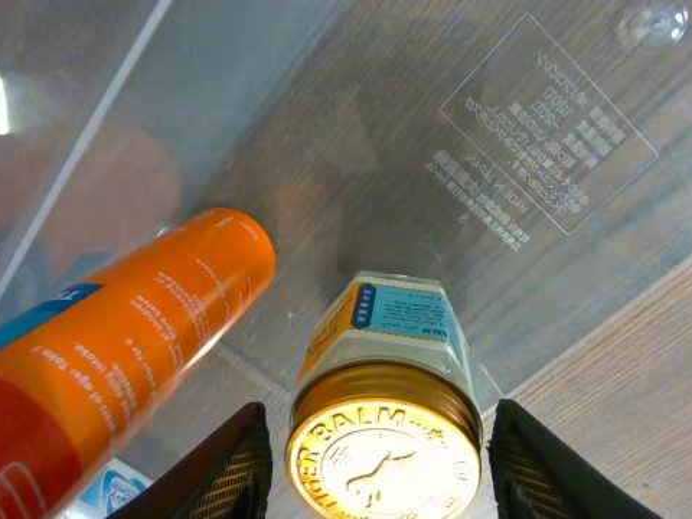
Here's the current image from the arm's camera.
Q: My hand camera: how far up or down to the orange-labelled bottle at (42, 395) from my aim?
A) 0.030 m up
B) 0.030 m down
A: A) 0.030 m up
Q: So is the orange-labelled bottle left of the fingers, or right of them?
A) left
B) right
A: A) left
Q: Please report the distance between the fingertips and the small gold-capped jar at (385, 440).
A: 0.010 m.
